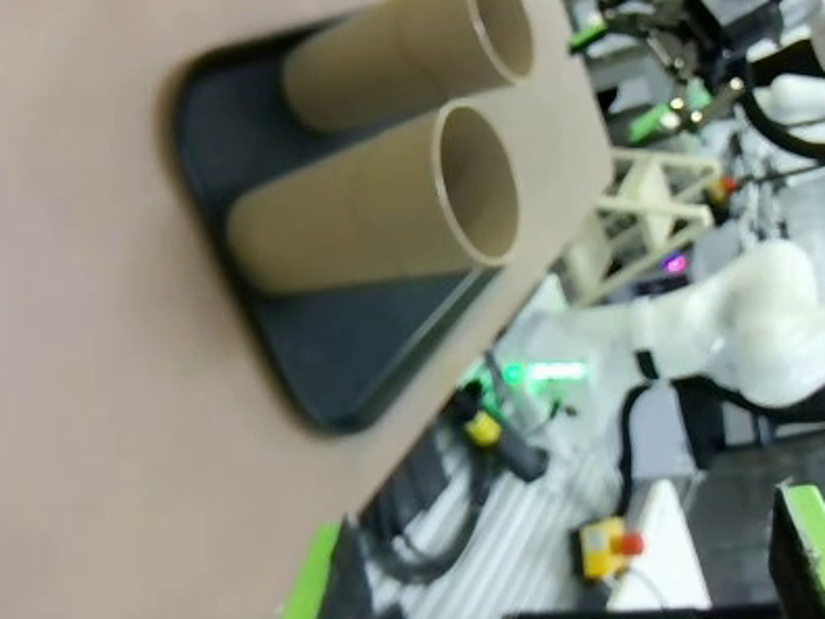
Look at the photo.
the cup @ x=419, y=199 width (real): 2.9 in
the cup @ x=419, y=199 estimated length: 6.6 in
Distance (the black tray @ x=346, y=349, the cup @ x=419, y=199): 7.6 in
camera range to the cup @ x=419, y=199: 13.9 in
